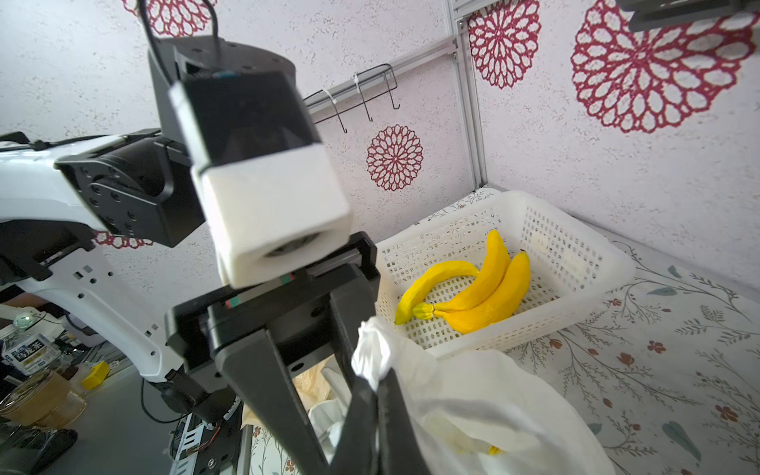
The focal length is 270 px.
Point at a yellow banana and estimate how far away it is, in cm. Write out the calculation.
Pixel: (444, 271)
Edges: (396, 309), (467, 262)
Span in the image = √((467 − 396)² + (309 − 262)²) = 85 px
Actual span ≈ 16.7 cm
Depth = focal length × actual span / span in the image = 270 × 16.7 / 85 = 53.0 cm
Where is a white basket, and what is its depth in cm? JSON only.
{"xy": [579, 266], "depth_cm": 39.5}
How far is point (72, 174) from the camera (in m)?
0.18
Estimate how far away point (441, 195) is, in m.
0.84
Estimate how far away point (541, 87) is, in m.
0.54
